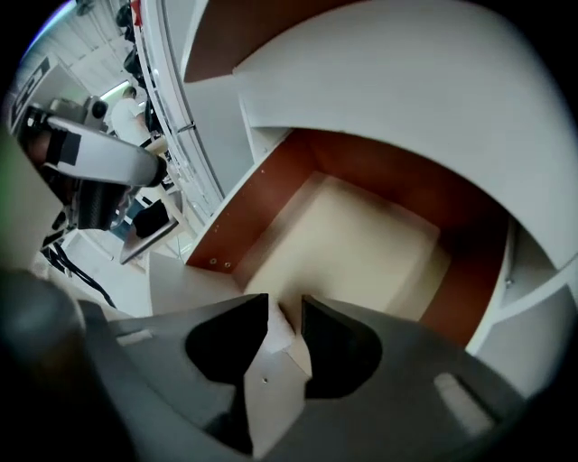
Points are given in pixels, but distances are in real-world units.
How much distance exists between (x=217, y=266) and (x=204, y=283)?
42 mm

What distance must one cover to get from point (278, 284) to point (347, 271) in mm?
104

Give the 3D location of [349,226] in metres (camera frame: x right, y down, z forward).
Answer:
(0.091, -0.005, 0.190)

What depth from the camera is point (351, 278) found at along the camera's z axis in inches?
6.51

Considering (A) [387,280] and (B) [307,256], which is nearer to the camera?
(A) [387,280]

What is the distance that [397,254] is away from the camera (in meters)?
0.149

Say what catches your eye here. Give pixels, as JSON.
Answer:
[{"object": "small white box", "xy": [277, 337]}]

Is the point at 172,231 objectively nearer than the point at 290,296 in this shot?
No

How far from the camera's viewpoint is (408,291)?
0.418 feet

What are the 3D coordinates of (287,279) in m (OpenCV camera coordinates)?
(-0.001, 0.076, 0.201)

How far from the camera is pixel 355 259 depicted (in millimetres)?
172

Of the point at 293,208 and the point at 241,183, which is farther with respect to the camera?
the point at 293,208

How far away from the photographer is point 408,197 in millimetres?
141

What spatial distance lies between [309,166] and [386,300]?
243 millimetres

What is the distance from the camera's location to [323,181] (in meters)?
0.237

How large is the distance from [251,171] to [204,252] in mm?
137

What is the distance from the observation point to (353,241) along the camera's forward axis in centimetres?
18.1

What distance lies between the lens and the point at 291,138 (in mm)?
186
